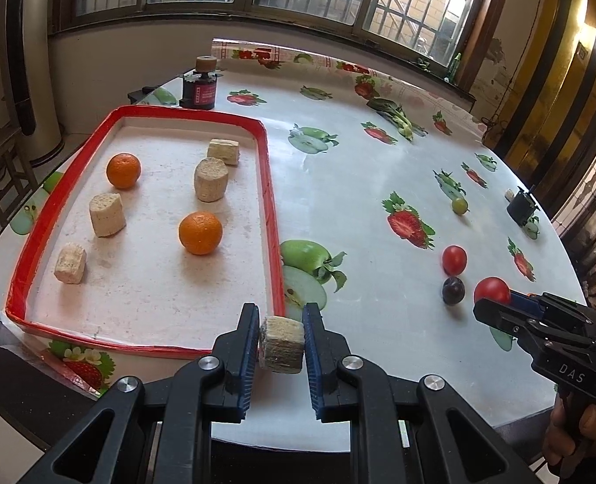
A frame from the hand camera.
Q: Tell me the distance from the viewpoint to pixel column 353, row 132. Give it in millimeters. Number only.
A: 458
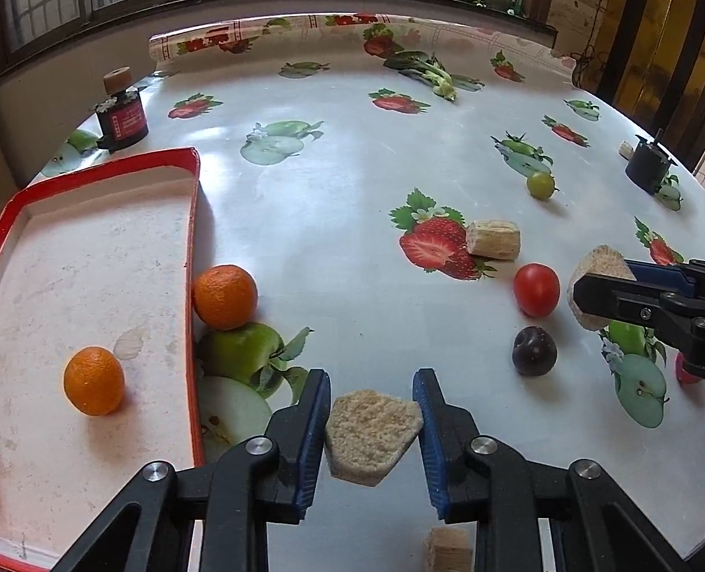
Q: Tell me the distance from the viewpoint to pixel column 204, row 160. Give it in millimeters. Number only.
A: 299
